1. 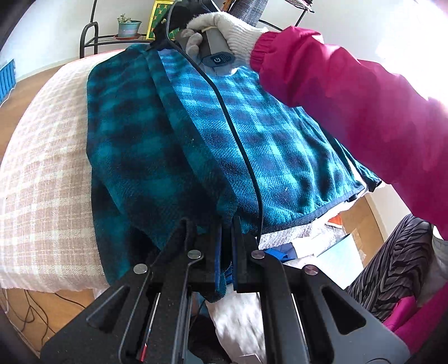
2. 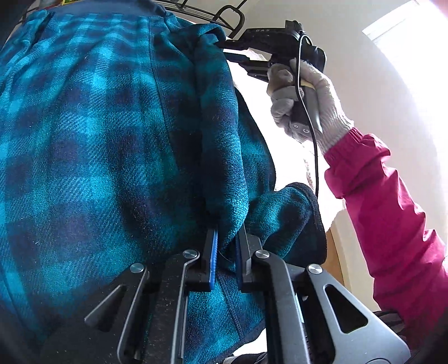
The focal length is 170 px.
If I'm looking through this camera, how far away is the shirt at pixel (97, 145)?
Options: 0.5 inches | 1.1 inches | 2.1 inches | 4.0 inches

4.0 inches

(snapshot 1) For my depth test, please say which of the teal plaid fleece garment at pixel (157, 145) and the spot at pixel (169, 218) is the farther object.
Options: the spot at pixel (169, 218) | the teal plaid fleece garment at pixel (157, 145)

the teal plaid fleece garment at pixel (157, 145)

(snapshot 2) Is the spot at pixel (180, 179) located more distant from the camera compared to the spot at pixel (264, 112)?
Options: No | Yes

No

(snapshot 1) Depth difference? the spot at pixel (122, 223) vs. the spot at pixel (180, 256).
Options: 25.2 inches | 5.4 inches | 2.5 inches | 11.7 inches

2.5 inches

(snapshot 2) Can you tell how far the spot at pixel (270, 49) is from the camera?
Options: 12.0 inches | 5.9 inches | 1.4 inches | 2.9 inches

5.9 inches

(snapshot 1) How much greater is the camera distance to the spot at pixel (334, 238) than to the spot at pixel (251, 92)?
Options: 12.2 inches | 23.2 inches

12.2 inches

